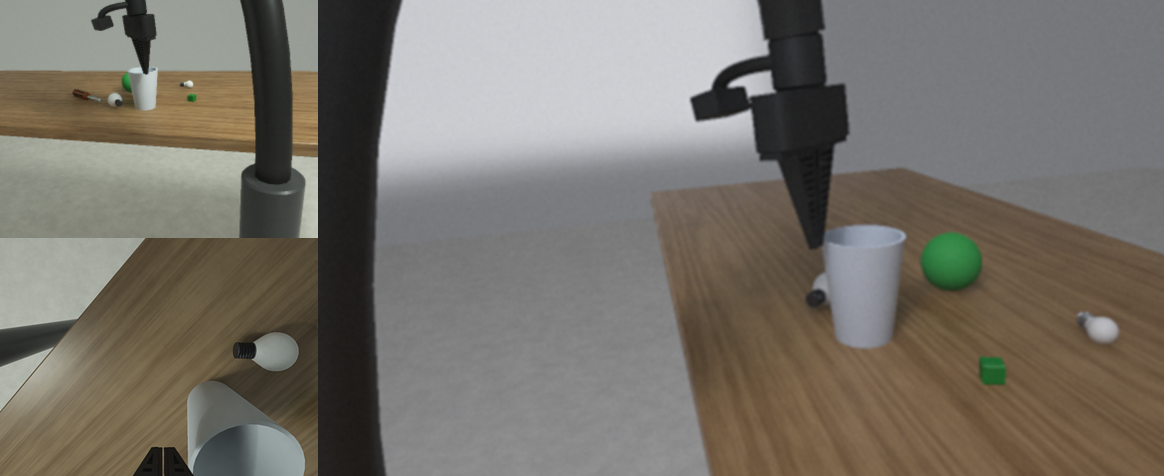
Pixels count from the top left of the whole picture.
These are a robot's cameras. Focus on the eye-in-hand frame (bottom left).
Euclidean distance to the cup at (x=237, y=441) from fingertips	106mm
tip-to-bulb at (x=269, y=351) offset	Right by 98mm, then up by 57mm, then forward by 67mm
